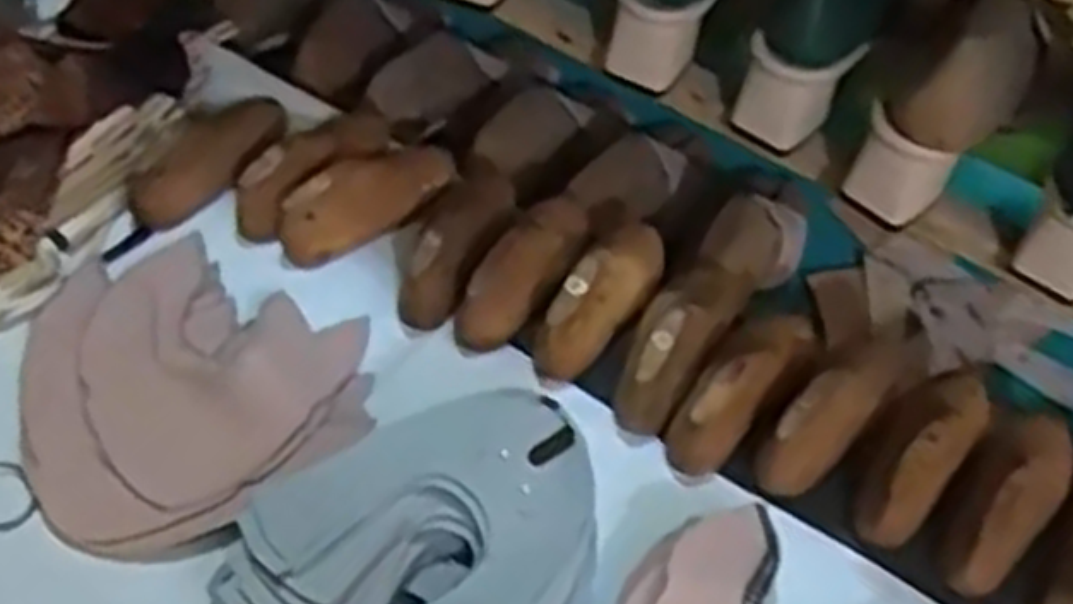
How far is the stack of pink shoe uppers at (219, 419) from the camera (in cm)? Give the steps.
Opposite edges: (19, 423), (374, 423)
True size ≈ 21.9 cm
Size in the image = 374 − 19 = 355 px
Focal length ≈ 1260 px
Depth = focal length × true size ÷ size in the image = 1260 × 21.9 ÷ 355 = 77.7 cm
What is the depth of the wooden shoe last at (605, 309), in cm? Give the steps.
Opposite edges: (657, 230), (536, 370)
True size ≈ 12.1 cm
Size in the image = √((657 − 536)² + (370 − 230)²) = 185 px
Depth = focal length × true size ÷ size in the image = 1260 × 12.1 ÷ 185 = 82.4 cm
